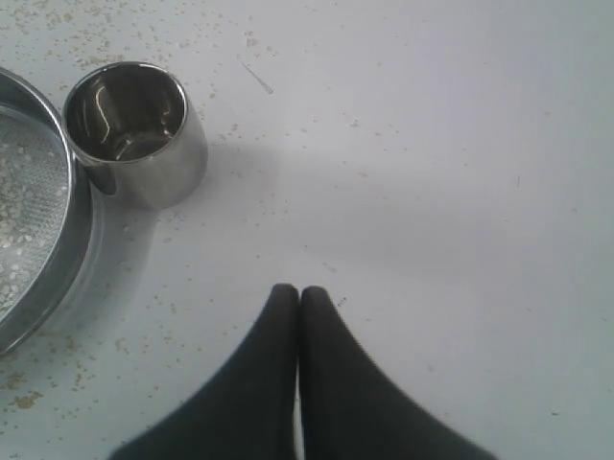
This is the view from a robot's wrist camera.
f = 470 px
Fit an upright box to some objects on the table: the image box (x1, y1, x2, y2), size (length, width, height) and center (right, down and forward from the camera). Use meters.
stainless steel cup: [62, 62, 208, 209], [0.073, 0.070, 0.080], [-0.105, -0.054, 0.308] m

